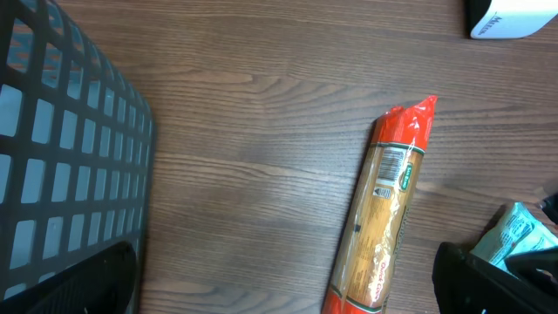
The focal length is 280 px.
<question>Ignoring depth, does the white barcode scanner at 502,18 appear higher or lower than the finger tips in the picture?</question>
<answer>Higher.</answer>
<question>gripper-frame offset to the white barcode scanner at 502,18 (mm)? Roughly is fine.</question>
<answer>281 mm right, 74 mm up, 325 mm forward.</answer>
